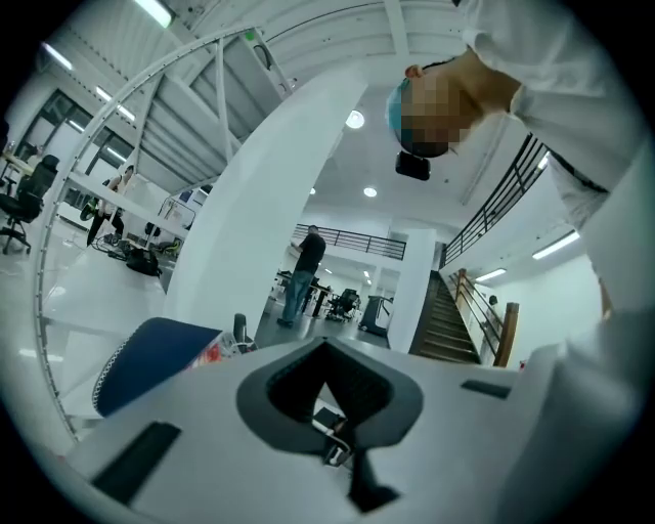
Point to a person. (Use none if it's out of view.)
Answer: <302, 273>
